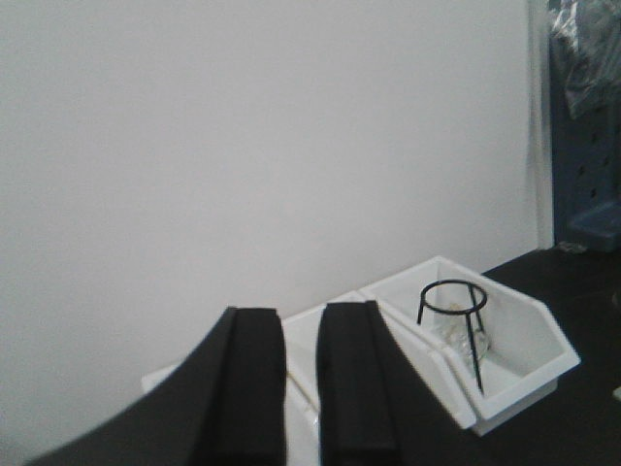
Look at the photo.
> Does the spot at (x=564, y=63) appear deeper in the image than the spot at (x=286, y=23)? Yes or no?
yes
> Is the spot at (x=157, y=92) or is the spot at (x=323, y=239) the farther one from the camera?
the spot at (x=323, y=239)
> The spot at (x=64, y=315) is less than 300 mm from camera, true? Yes or no?
no
> Camera distance of the spot at (x=307, y=314) (mm)?
691 mm
> Depth of the spot at (x=386, y=374) from the viewer (mm)?
89 mm
